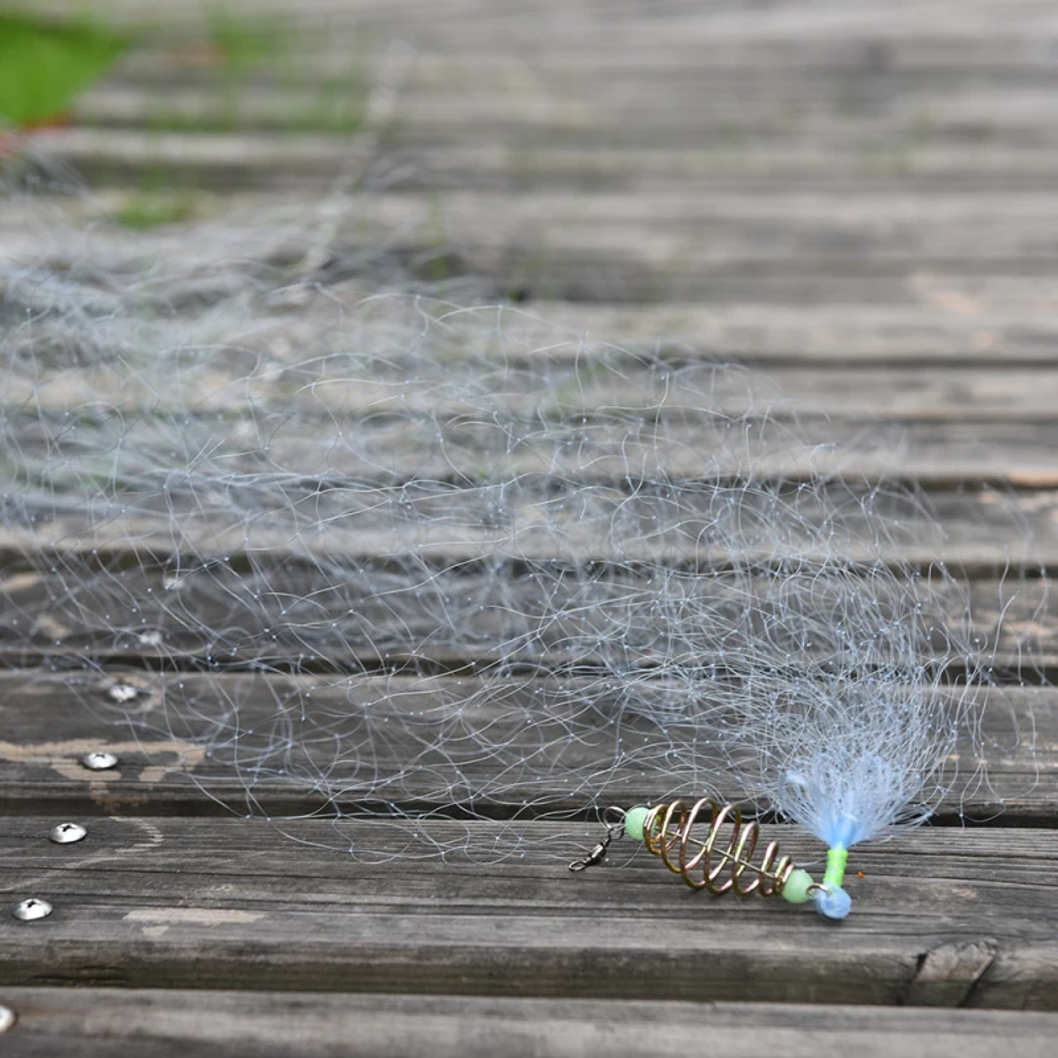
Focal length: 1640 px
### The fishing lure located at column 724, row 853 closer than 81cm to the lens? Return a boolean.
true

